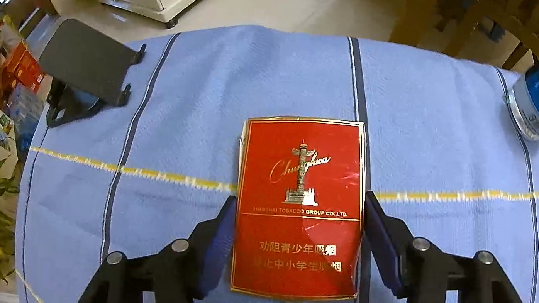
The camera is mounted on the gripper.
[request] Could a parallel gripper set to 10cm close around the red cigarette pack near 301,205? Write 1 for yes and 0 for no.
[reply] 1
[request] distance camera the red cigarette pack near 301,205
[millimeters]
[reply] 107mm
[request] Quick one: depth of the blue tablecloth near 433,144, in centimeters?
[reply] 13.7cm
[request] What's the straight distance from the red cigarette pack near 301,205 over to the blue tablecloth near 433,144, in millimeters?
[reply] 95mm
